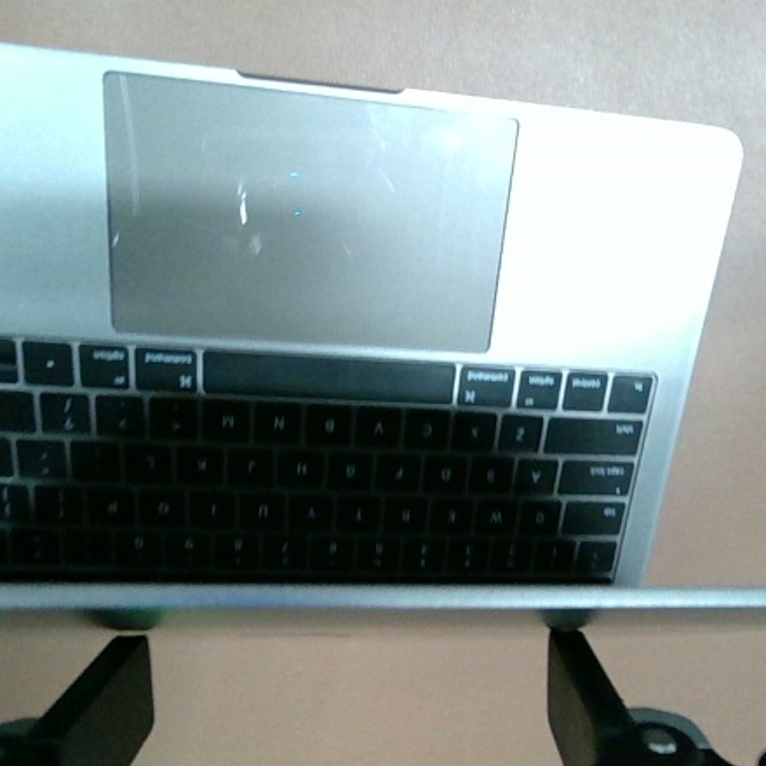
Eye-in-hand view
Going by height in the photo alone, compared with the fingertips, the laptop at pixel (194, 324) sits higher.
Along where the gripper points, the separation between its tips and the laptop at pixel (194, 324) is 7.9 centimetres.
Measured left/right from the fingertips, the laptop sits 6.0 centimetres to the left.
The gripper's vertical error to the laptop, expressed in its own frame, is 7.9 centimetres up.
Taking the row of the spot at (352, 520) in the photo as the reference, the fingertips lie below it.
